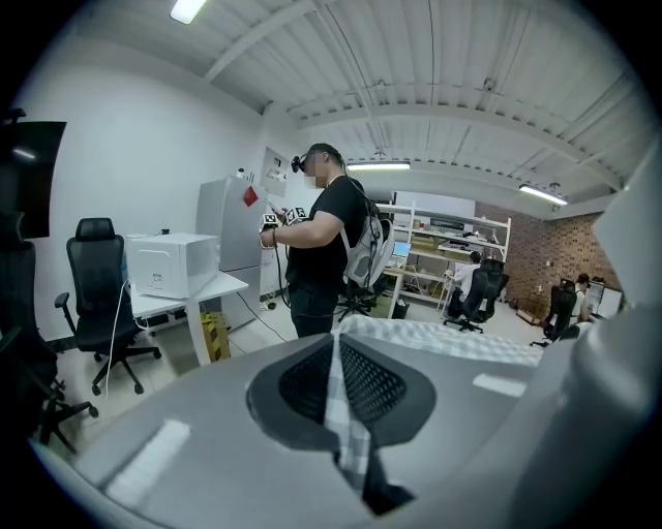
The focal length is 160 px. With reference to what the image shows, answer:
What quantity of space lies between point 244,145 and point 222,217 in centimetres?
109.9

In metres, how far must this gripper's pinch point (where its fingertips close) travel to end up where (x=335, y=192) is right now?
0.562

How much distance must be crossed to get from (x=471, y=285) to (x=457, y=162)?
7.794 feet

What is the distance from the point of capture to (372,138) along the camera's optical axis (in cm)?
226.3

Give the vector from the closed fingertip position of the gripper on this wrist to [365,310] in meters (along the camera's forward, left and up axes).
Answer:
(2.067, -0.437, -0.704)

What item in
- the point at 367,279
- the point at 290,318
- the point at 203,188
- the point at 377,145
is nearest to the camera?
the point at 367,279

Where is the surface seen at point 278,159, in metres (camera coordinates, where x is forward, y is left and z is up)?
(1.887, 0.762, 1.344)

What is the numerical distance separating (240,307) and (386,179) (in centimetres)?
359.9

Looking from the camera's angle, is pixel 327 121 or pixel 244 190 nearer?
pixel 244 190

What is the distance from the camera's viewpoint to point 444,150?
6.795 ft

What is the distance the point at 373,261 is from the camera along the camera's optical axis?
31.39 inches

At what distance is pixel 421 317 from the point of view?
208.4 cm

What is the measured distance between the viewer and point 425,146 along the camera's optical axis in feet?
7.002

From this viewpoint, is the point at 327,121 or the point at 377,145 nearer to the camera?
the point at 327,121

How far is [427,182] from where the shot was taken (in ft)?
9.532

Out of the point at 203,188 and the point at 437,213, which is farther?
the point at 437,213

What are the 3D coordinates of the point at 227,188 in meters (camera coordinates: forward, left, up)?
(1.018, 0.826, 0.534)

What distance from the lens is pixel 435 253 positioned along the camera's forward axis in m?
2.471

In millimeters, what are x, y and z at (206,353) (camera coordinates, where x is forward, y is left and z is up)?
(634, 693, -521)

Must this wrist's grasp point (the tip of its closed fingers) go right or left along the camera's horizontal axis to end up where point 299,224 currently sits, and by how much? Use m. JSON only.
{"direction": "left", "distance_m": 0.140}

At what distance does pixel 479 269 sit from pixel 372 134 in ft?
8.167

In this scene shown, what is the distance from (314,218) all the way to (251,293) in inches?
49.54

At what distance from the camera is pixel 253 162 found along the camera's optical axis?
159.3 cm

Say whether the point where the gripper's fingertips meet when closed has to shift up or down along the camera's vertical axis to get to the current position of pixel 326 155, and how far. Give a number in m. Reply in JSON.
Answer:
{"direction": "up", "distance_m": 0.563}

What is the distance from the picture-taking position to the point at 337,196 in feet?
1.885

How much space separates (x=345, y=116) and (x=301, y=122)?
729mm

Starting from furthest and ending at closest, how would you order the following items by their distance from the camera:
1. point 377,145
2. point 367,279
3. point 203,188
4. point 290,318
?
point 377,145, point 290,318, point 203,188, point 367,279
